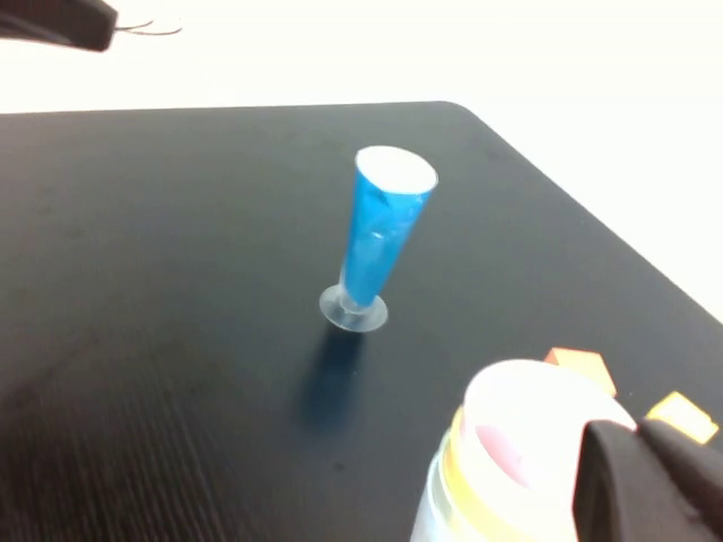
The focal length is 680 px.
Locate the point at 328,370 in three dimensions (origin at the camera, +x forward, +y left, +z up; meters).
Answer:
(0.476, 0.017, -0.064)

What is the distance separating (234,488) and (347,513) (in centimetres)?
6.6

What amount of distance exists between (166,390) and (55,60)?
457 millimetres

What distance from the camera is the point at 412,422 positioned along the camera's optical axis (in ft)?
1.503

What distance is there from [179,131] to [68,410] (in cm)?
35.2

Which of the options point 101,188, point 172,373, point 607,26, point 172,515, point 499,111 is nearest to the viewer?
point 172,515

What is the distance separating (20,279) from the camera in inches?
18.98

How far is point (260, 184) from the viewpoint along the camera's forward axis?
64.0 centimetres

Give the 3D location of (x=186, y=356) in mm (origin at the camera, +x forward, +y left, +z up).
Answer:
(458, 111, -52)

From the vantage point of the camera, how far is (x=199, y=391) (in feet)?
1.440

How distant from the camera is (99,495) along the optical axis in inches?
14.61

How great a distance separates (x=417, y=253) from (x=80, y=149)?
0.317 metres

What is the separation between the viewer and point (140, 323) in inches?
18.68

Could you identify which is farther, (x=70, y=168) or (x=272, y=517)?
(x=70, y=168)

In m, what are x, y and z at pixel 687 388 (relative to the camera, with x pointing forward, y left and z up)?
(0.552, -0.268, -0.088)

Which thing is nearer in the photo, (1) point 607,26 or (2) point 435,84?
(1) point 607,26

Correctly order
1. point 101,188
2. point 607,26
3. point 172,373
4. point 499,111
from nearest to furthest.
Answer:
point 172,373, point 101,188, point 607,26, point 499,111

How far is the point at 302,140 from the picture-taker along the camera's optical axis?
0.722 m

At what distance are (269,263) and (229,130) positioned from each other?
0.699 feet

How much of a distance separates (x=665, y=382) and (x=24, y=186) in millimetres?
542

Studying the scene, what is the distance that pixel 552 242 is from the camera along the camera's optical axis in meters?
0.679

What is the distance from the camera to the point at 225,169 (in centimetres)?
64.6

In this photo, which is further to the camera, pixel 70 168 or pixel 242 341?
pixel 70 168
